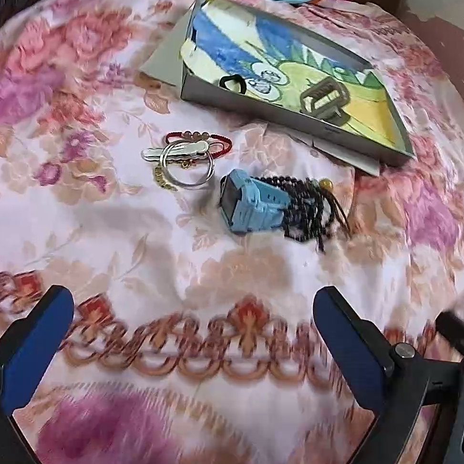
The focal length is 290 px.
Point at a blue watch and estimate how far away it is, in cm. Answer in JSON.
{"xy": [252, 203], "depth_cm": 21.6}
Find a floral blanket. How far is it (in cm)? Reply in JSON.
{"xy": [191, 374], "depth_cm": 13.5}
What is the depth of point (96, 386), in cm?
13.2
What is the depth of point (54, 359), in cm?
14.5
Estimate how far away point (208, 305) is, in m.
0.162
